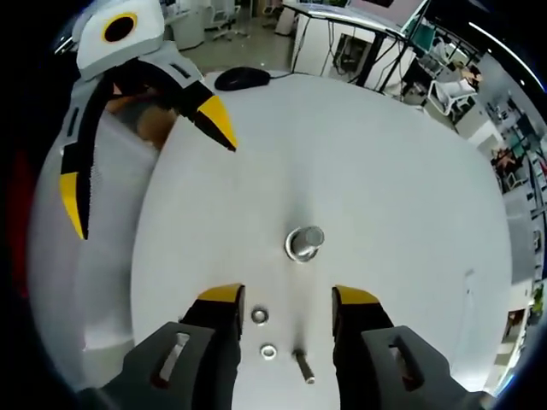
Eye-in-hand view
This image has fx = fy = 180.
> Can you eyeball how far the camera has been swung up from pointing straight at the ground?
21 degrees
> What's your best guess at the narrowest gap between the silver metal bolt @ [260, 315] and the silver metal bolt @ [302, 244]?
63 mm
